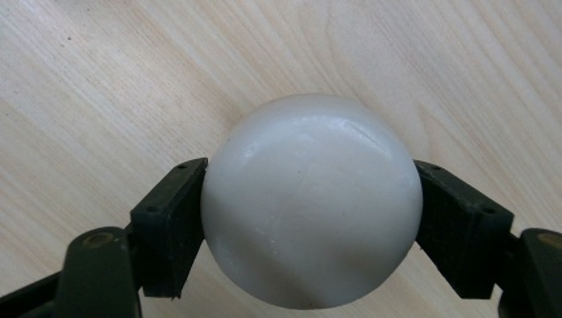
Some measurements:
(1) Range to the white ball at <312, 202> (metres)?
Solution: 0.076 metres
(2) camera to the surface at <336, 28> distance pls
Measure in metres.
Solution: 0.139 metres
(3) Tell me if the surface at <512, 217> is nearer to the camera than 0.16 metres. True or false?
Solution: true
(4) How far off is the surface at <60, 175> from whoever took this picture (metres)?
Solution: 0.150 metres
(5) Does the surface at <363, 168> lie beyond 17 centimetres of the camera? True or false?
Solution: false
